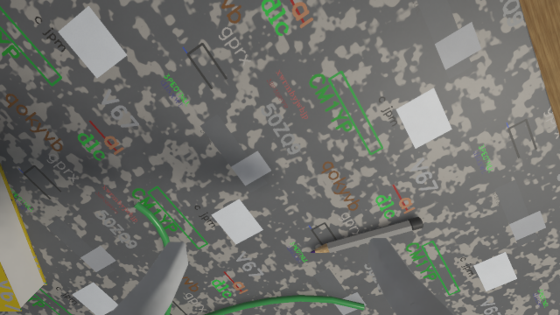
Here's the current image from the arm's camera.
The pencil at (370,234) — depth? 250 millimeters
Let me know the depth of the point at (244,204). 248 millimeters
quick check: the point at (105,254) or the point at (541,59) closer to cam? the point at (105,254)
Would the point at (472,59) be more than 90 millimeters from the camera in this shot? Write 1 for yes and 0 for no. 1
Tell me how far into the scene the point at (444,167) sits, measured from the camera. 234 millimeters
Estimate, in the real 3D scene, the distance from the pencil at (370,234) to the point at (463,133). 107 millimeters
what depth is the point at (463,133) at 223 millimeters
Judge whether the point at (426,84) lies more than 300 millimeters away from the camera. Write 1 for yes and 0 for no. 0
